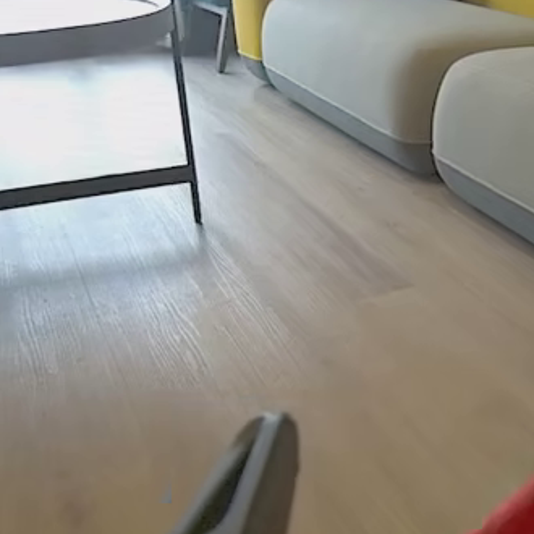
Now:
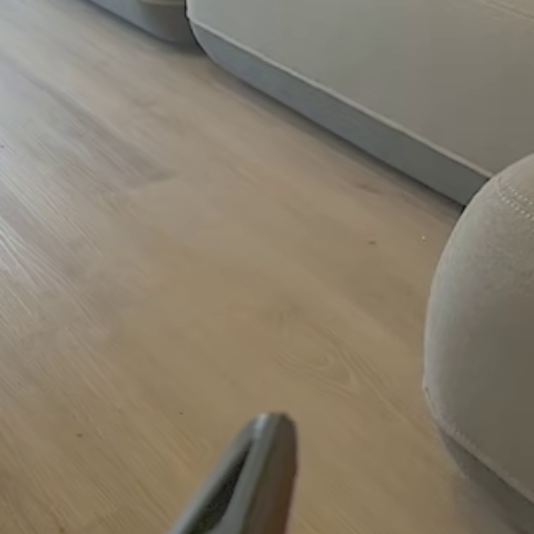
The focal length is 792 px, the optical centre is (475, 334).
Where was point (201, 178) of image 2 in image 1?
[433, 290]
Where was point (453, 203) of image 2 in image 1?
out of view
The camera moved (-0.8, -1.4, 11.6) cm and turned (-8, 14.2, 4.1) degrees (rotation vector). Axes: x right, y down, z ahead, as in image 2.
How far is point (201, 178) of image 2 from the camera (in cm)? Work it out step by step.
Match in image 1: (433, 290)
Lens distortion: small
With the camera's turn undone = (433, 290) rotated by (8, -14.2, -4.1) degrees = (219, 183)
Parallax in x = 219 - 201 = 18 px
Pixels from centre = 219 - 475 = -256 px
Depth = (focal length * move right - pixels from centre * move ahead) / parallax = (792 * (-0.8) - (-256) * 11.6) / 18 = (-633.6 - (-2969.6)) / 18 = 2336 / 18 = 129.8 cm
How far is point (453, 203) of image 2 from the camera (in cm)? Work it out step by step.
Match in image 1: out of view, so can't triangulate
Estimated depth ≈ 130.2 cm
